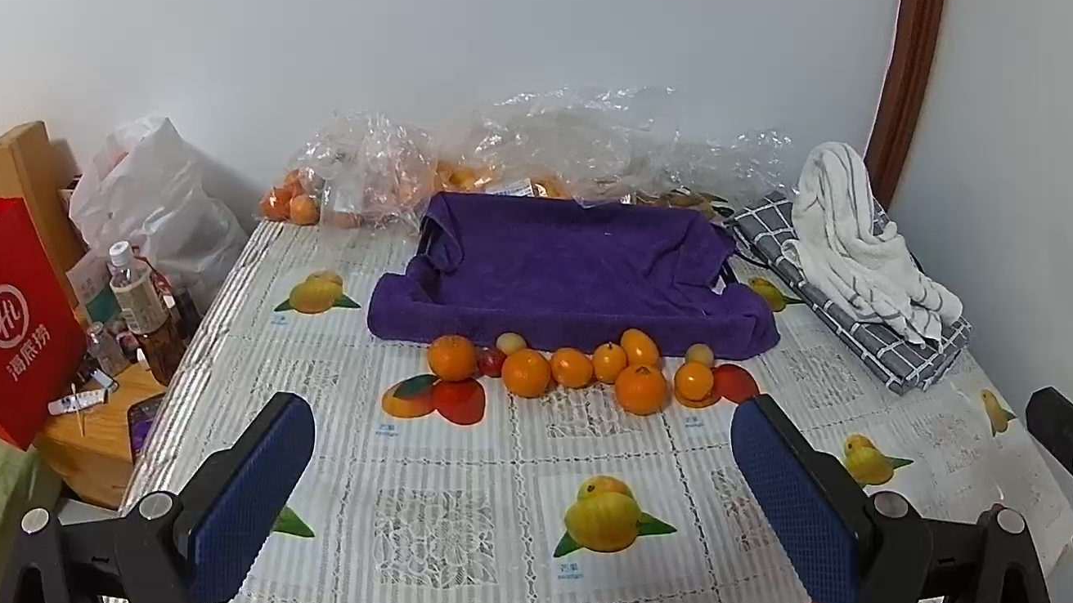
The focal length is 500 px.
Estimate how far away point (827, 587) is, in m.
0.06
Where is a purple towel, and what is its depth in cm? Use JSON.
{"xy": [552, 271], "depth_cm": 53.1}
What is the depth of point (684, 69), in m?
0.64
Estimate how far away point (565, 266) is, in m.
0.54
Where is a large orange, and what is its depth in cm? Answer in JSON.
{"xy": [638, 389], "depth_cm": 37.6}
